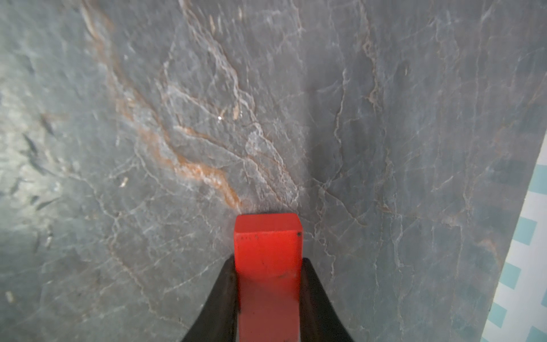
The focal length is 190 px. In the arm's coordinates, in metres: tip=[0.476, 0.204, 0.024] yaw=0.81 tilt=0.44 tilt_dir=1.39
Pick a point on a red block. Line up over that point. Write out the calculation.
Red block: at (268, 237)
Where the gripper would land: (270, 274)
Offset right in the picture ≈ -0.005 m
Offset up in the picture ≈ 0.026 m
Picture right, in the arm's axes = (cos(yaw), sin(yaw)) = (cos(0.81), sin(0.81)) = (0.689, 0.724)
Picture up, in the arm's axes = (-sin(yaw), cos(yaw)) = (-0.724, 0.689)
Move = offset right × picture right + offset up × picture up = -0.005 × (0.689, 0.724) + 0.026 × (-0.724, 0.689) = (-0.022, 0.014) m
New position = tip + move = (0.476, 0.204) + (-0.022, 0.014) = (0.454, 0.218) m
Distance to move = √((-0.022)² + 0.014²) = 0.026 m
Lined up to begin with (within 0.02 m)? 0.026 ≥ 0.02, so no
